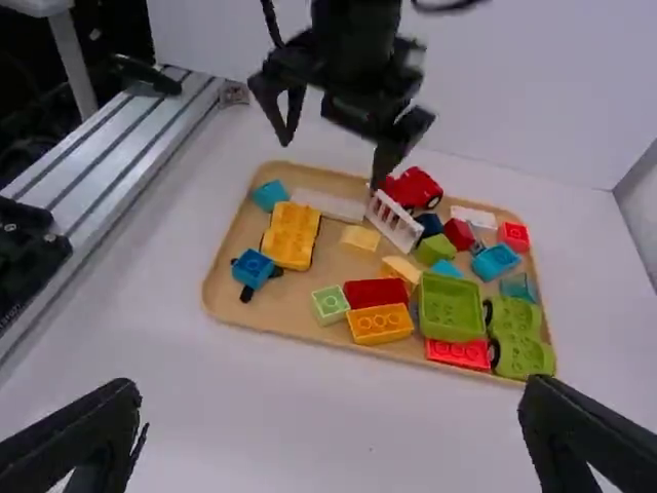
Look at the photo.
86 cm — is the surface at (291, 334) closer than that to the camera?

Yes.

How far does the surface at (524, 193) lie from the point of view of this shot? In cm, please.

Approximately 62.9 cm.

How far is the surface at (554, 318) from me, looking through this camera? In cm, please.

Approximately 47.3 cm.

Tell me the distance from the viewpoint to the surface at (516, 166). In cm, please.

Approximately 66.7 cm.

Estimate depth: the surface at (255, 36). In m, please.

Approximately 0.600 m.

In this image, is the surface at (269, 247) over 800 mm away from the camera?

No.

